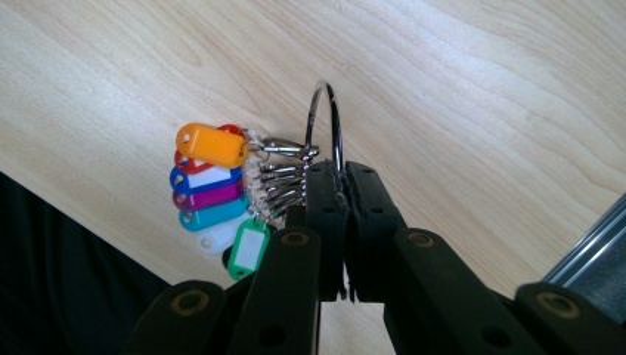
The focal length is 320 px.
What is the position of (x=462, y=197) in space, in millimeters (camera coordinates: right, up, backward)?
(102, -14, -218)

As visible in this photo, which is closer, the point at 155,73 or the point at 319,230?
the point at 319,230

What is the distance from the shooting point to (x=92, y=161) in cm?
20.7

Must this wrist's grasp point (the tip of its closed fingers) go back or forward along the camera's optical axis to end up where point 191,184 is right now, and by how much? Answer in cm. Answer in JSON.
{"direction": "forward", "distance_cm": 7.9}

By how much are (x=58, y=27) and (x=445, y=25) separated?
0.236 meters

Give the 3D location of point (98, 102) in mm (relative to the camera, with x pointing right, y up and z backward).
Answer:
(-135, 47, -200)

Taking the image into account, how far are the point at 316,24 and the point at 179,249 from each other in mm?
172

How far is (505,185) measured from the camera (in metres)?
0.217

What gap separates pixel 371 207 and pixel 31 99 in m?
0.230

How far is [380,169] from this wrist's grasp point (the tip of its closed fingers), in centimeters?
10.7

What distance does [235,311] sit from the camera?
64 millimetres

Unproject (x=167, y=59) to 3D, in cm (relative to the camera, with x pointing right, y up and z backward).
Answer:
(-8.9, 7.2, -19.7)

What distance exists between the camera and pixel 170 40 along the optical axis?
0.195 m

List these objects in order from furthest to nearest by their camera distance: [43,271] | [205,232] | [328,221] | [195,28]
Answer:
[43,271]
[205,232]
[195,28]
[328,221]

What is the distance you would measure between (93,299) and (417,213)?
261 mm

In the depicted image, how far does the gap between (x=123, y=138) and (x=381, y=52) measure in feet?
0.566

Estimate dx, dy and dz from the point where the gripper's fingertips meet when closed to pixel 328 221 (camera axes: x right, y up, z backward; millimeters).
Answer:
(-5, -4, 32)

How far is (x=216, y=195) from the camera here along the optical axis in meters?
0.192

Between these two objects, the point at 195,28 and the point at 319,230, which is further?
the point at 195,28

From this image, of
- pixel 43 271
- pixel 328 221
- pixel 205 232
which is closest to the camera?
pixel 328 221

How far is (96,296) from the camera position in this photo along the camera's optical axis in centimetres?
25.6

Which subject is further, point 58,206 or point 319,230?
point 58,206

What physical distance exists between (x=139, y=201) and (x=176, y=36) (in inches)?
4.27

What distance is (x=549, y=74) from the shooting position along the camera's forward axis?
0.205 m

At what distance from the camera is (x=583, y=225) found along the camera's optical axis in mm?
224

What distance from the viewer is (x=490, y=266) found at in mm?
227

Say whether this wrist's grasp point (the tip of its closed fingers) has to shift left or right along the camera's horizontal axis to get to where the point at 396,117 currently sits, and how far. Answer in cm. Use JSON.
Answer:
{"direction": "right", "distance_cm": 4.5}
